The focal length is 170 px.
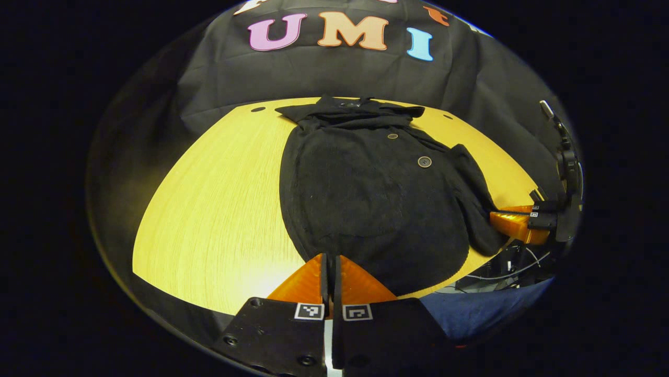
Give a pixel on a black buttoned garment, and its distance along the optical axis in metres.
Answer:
(366, 193), 0.193 metres

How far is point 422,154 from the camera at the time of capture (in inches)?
9.80

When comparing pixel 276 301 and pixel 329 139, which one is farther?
pixel 329 139

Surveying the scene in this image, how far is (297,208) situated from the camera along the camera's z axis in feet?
0.59

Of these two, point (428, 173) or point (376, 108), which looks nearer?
point (428, 173)

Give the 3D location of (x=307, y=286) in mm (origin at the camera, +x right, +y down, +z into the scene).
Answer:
(-18, 70, 89)

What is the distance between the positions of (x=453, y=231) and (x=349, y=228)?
0.13 meters

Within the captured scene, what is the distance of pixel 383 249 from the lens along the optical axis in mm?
145

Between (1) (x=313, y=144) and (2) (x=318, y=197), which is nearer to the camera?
(2) (x=318, y=197)

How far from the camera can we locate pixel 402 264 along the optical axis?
0.444ft

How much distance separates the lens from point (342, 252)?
0.476ft

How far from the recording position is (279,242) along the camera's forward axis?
15.2 cm

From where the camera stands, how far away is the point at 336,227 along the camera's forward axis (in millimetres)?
162

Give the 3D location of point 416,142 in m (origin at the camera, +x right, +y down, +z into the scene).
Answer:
(0.164, -0.108, 0.290)

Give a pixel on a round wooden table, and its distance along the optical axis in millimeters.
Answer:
[209,209], 171 millimeters

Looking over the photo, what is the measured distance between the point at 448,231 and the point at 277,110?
493 mm

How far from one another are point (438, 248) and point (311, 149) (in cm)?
23.9

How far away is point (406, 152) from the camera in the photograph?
10.21 inches

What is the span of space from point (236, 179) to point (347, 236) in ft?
0.60
